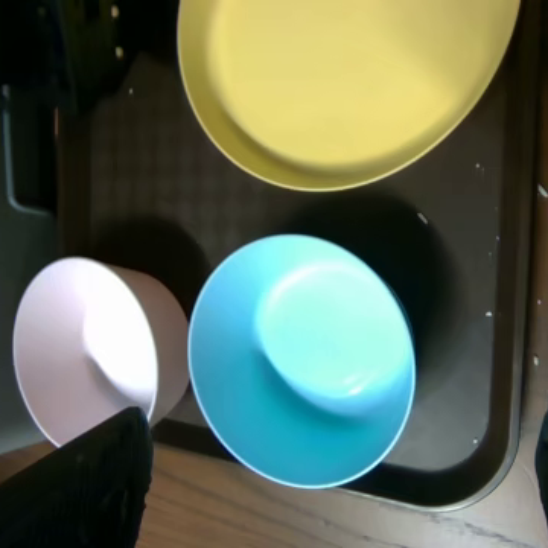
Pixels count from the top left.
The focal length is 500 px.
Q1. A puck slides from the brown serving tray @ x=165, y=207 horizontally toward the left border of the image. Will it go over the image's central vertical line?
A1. no

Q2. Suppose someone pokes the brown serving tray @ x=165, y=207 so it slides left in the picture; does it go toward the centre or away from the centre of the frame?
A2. away from the centre

